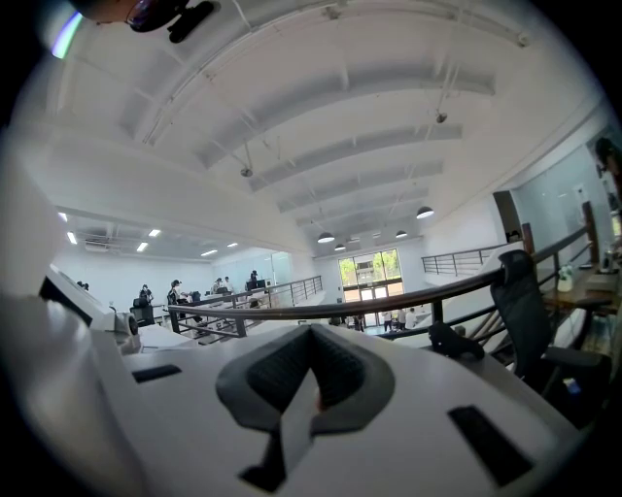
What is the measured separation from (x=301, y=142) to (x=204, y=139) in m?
1.884

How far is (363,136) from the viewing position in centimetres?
270.5

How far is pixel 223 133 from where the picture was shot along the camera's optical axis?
1.926 metres

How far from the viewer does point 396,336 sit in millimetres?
745

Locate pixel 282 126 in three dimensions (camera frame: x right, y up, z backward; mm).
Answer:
(-532, 2321, -2153)

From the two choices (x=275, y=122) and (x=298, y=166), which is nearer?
(x=275, y=122)

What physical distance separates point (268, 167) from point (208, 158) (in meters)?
1.399

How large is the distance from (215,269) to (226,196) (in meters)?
4.413

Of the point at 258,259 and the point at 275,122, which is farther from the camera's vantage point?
the point at 258,259

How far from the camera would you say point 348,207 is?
18.176ft

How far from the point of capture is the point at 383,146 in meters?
2.727

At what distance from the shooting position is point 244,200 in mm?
3626

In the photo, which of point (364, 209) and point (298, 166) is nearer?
point (298, 166)

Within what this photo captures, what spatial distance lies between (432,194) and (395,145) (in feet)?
10.110

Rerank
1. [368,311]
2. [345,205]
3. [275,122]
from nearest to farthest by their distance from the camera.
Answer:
1. [368,311]
2. [275,122]
3. [345,205]

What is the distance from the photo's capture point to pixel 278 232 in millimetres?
4997

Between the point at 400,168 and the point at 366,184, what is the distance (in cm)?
119.2

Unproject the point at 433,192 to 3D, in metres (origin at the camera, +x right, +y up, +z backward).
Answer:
(4.437, 2.266, -4.242)

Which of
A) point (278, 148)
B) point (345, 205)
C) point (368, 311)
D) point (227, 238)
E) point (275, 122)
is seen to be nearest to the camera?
point (368, 311)

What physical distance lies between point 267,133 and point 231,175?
139.5cm

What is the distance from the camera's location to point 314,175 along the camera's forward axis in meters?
3.858

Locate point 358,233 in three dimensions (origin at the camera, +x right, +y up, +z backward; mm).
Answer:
(2193, 1013, -6780)

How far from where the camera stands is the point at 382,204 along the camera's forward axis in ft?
17.109
